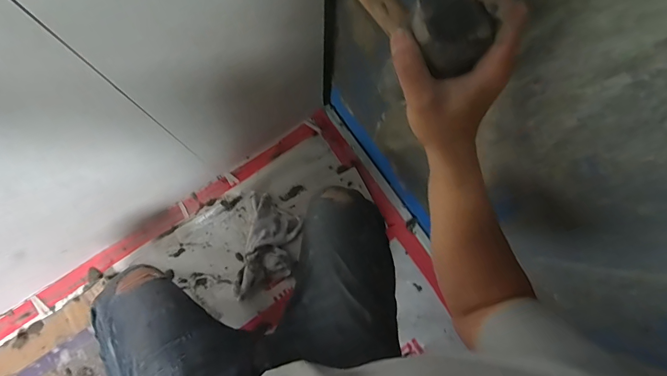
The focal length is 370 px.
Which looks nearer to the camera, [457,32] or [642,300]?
[457,32]

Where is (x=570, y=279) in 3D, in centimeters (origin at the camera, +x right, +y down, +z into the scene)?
(31.6, 12.2, 49.0)

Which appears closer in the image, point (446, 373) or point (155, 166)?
point (446, 373)

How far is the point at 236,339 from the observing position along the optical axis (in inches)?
25.80

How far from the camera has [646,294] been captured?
0.38 meters

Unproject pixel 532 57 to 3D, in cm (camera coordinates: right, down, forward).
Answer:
(17.9, -11.8, 33.1)

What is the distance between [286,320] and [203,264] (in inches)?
14.48

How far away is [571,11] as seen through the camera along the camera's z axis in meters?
0.28

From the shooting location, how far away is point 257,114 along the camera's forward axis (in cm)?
90.2

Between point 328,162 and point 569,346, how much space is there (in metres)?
0.71

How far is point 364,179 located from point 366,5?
658 millimetres

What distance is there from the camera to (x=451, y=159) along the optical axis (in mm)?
332

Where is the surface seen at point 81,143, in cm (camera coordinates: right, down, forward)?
(-36.7, -6.5, 53.5)

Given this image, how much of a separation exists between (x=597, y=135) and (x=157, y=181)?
0.72m

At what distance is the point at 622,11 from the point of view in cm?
24.8

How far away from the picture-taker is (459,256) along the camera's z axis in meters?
0.41

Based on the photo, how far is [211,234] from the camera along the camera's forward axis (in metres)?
0.93

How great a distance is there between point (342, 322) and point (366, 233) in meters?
0.16

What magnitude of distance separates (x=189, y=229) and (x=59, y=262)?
0.28 metres

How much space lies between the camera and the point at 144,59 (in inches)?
17.80

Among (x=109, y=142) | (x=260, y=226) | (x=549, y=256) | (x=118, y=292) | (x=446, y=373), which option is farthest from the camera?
(x=260, y=226)

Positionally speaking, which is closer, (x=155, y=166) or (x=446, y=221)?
(x=446, y=221)

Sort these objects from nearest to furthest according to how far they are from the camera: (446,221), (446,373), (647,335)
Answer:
(446,373) < (446,221) < (647,335)
